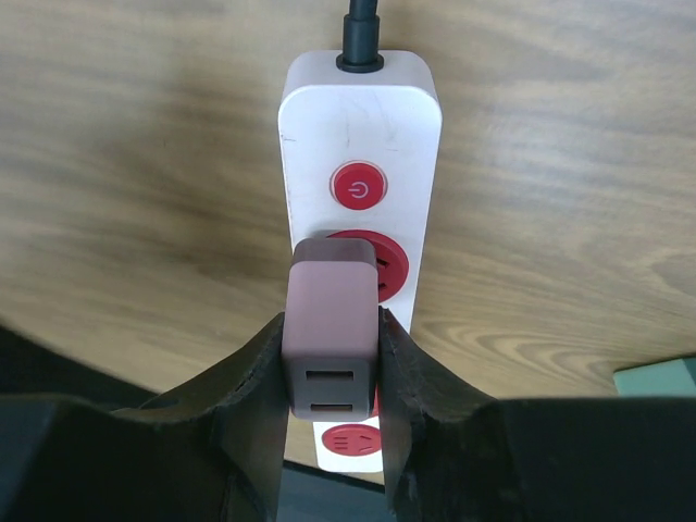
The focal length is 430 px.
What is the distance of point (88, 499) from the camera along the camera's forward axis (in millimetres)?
43

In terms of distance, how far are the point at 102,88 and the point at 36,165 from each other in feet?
0.22

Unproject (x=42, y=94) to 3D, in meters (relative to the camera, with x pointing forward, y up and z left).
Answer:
(0.185, 0.074, 0.133)

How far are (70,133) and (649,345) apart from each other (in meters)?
0.29

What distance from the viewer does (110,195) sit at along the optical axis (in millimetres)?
214

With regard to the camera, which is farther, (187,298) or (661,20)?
(187,298)

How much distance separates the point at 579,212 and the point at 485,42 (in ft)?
0.26

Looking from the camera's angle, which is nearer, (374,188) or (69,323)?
(374,188)

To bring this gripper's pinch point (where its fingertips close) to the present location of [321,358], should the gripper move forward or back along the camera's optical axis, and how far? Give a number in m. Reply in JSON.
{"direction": "back", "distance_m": 0.035}

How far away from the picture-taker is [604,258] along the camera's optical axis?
0.18m

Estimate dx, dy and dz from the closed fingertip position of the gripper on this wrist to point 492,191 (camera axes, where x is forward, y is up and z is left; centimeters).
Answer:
(2.6, 4.9, -6.3)

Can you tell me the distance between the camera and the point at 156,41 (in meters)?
0.16

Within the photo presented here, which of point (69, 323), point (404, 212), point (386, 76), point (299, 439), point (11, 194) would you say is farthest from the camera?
point (299, 439)

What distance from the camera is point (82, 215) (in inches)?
8.93

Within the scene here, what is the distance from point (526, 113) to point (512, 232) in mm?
52

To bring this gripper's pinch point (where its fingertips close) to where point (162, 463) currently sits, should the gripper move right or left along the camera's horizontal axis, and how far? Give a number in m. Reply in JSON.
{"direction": "left", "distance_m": 0.018}

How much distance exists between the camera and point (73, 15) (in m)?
0.16

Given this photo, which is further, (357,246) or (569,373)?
(569,373)

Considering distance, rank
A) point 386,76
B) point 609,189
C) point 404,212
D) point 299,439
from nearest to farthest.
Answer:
point 386,76, point 404,212, point 609,189, point 299,439

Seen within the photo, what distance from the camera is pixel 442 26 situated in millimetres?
141

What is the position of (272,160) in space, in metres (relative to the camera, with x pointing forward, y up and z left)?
(0.185, 0.045, 0.033)

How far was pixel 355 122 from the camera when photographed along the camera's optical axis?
0.12m

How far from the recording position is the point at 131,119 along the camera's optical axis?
185 millimetres

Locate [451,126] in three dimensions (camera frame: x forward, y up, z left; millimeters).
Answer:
(161, 52, -38)

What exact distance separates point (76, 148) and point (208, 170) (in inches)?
2.58

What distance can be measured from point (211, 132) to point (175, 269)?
91 mm

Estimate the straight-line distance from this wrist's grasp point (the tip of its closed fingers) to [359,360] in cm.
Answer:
3.6
